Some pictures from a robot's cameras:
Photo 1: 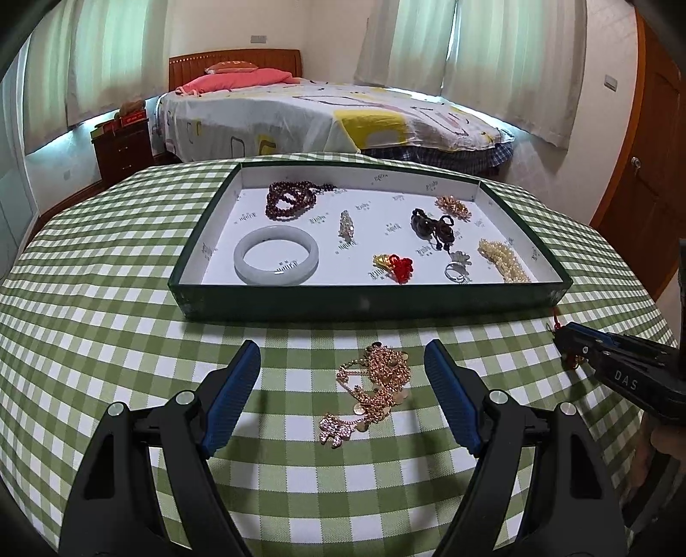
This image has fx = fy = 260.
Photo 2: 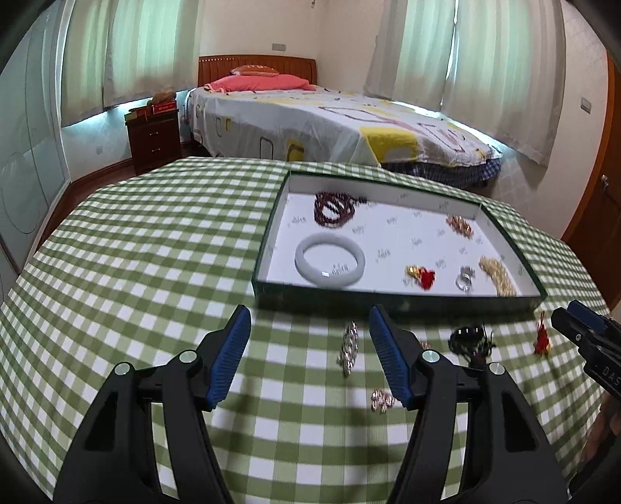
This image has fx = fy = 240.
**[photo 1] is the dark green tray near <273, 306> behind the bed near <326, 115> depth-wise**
nope

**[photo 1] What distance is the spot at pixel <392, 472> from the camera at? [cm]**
10 centimetres

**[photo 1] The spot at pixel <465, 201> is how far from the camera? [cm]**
34 centimetres

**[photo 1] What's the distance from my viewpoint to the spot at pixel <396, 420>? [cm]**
13 centimetres

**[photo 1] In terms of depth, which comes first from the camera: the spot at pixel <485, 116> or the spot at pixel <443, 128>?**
the spot at pixel <443, 128>

